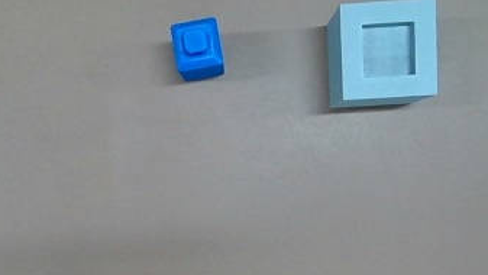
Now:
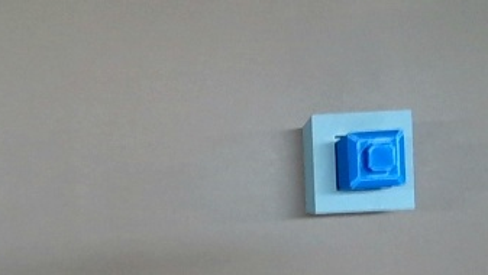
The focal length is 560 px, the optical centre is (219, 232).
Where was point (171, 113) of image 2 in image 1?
[199, 12]
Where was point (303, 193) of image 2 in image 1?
[328, 90]
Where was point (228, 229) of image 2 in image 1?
[254, 127]
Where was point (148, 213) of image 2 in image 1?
[177, 112]
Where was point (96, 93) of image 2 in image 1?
out of view
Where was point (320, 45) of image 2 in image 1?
out of view
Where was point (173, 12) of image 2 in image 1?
out of view
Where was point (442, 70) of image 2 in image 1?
out of view
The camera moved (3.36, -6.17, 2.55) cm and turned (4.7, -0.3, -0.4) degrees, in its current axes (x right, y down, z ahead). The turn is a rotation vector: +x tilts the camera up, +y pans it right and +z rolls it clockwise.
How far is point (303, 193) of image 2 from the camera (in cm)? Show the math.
Same point in image 1: (328, 90)
Lens distortion: small
Without the rotation = (328, 90) rotated by (-4.7, 0.3, 0.4) degrees = (330, 139)
Disparity in y = 139 - 193 = -54 px
Pixels from centre = 139 - 232 = -93 px
Depth = (focal length * move down - pixels from centre * move ahead) / disparity = (560 * (-6.17) - (-93) * 2.55) / (-54) = (-3455.2 - (-237.15)) / (-54) = -3218.05 / (-54) = 59.6 cm
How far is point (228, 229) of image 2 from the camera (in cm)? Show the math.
Same point in image 1: (254, 127)
Lens distortion: small
Without the rotation = (254, 127) rotated by (-4.7, 0.3, 0.4) degrees = (257, 174)
Disparity in y = 174 - 229 = -55 px
Pixels from centre = 174 - 232 = -58 px
Depth = (focal length * move down - pixels from centre * move ahead) / disparity = (560 * (-6.17) - (-58) * 2.55) / (-55) = (-3455.2 - (-147.9)) / (-55) = -3307.3 / (-55) = 60.1 cm
